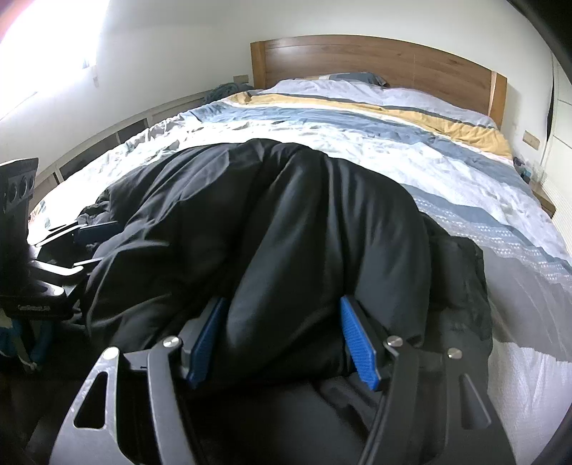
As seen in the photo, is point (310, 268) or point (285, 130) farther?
point (285, 130)

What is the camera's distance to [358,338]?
83mm

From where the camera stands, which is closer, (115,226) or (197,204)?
(197,204)

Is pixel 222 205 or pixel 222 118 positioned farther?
pixel 222 118

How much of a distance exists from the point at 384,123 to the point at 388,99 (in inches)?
14.19

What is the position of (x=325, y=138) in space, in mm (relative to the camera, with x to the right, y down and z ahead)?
(113, -278, 544)

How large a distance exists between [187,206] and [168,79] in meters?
1.83

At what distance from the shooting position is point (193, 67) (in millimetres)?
1277

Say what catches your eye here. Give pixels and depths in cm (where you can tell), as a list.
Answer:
- nightstand (543, 201)
- low shelf (107, 140): 106.8 cm

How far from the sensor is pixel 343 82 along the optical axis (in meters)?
1.00

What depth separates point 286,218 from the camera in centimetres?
12.5

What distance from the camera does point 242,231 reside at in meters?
0.14

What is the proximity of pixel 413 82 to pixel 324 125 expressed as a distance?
925 millimetres

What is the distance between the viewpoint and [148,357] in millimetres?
58

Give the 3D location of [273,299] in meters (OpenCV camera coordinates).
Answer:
(-0.005, 0.029, 0.105)

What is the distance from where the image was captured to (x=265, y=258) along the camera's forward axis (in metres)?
0.12

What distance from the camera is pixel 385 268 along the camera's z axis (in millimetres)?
111

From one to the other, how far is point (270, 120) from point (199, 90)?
51.33 inches
